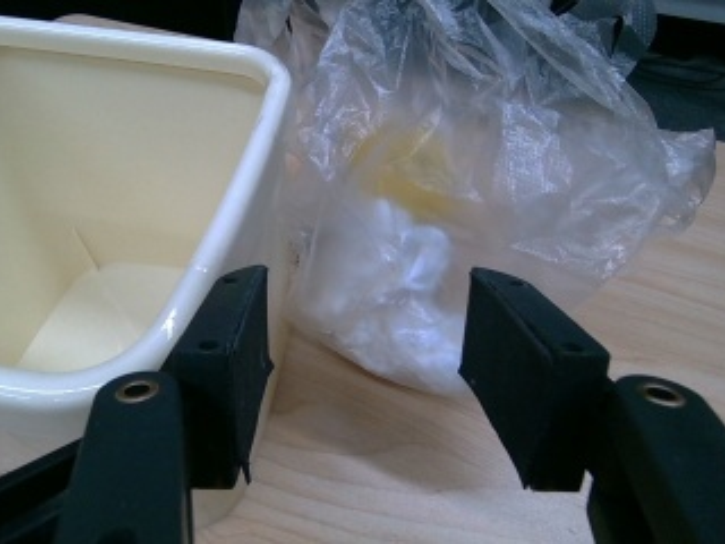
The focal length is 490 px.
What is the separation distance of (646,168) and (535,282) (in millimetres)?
49

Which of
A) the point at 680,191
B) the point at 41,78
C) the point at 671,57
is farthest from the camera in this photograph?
the point at 671,57

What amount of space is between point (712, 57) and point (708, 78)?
0.393 feet

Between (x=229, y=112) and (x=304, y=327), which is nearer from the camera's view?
(x=229, y=112)

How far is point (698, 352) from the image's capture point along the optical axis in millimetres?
286

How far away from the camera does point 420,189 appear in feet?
0.61

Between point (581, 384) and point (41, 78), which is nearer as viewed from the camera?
point (581, 384)

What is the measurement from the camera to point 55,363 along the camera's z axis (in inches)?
10.20

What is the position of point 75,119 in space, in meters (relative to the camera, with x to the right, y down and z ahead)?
(-0.138, -0.074, 0.227)

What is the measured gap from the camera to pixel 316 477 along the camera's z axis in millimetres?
232

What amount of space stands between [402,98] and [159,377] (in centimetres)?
14.6

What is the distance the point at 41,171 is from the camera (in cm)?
24.4

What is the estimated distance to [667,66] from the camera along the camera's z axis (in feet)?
5.94

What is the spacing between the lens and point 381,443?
244 mm

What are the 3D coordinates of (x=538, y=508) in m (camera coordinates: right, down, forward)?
(0.079, 0.108, 0.229)

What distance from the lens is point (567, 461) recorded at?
0.255 feet

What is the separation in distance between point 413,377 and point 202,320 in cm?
15.6

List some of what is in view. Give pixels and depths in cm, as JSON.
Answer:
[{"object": "bag", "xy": [481, 171], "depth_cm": 17.4}, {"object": "bin", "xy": [60, 171], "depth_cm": 24.7}]
